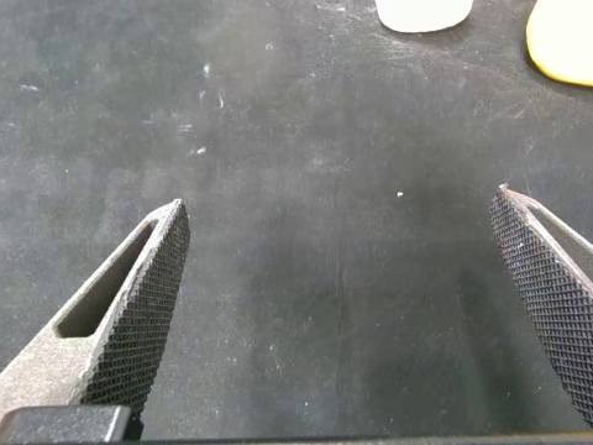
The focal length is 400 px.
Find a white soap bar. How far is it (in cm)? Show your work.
Position in the image: (440, 19)
Edge pixels: (379, 16), (466, 16)
Span in pixels = 466 - 379 = 87 px
Actual span ≈ 5.5 cm
Distance from the camera = focal length × actual span / span in pixels = 400 × 5.5 / 87 = 25.3 cm
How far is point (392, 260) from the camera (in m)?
0.200
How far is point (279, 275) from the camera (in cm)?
19.8
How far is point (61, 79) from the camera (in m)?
0.241
